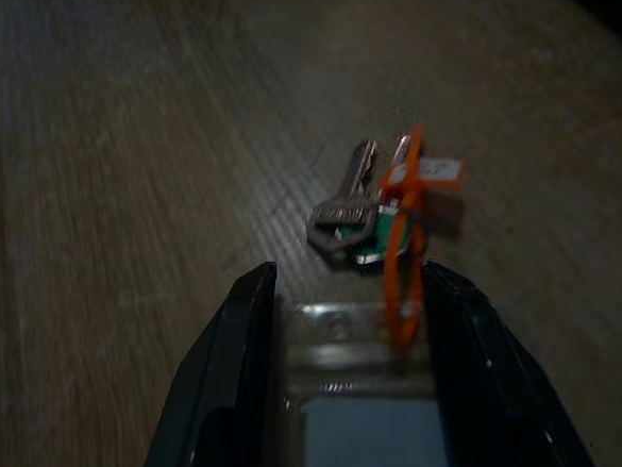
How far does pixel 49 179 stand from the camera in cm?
15.1

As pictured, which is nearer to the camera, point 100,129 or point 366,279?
point 366,279

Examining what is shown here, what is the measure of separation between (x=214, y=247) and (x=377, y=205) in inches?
2.05

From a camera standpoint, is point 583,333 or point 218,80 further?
point 218,80

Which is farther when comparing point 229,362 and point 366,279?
point 366,279

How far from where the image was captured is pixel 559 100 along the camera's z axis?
15.6 centimetres

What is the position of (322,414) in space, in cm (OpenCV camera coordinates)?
(0.3, 4.4, 10.4)

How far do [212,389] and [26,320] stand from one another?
86mm

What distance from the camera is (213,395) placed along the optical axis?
70 mm

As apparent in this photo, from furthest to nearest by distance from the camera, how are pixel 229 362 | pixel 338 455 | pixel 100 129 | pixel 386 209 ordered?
1. pixel 100 129
2. pixel 386 209
3. pixel 338 455
4. pixel 229 362

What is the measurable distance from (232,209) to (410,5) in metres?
0.134

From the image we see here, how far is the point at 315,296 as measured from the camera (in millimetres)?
122

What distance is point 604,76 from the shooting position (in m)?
0.162

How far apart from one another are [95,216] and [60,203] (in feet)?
0.051

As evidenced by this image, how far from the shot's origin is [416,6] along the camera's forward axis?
19.3 centimetres

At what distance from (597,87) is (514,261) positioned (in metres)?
0.089

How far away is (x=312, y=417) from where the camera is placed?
10.4cm

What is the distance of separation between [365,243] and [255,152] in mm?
55

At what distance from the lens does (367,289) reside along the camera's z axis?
121 millimetres

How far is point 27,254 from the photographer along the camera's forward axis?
0.136 meters

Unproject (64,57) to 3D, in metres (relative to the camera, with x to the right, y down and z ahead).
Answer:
(-0.111, -0.079, 0.189)

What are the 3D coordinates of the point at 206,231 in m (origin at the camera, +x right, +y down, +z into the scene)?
(-0.033, -0.001, 0.136)

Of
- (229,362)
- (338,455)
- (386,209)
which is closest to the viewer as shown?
(229,362)
